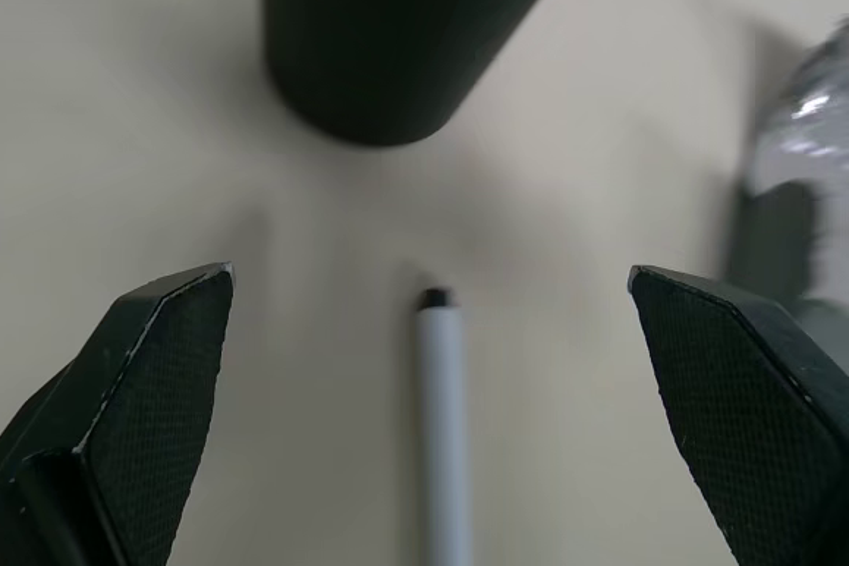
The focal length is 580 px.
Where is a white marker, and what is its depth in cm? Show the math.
Pixel: (440, 318)
Endpoints: (424, 433), (465, 431)
Size in pixels = √((465 − 424)² + (433 − 431)²) = 41 px
True size ≈ 1.0 cm
Depth = focal length × true size ÷ size in pixels = 580 × 1.0 ÷ 41 = 14.1 cm
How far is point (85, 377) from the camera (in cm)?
6.3
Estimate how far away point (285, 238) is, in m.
0.15
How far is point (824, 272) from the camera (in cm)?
15.3
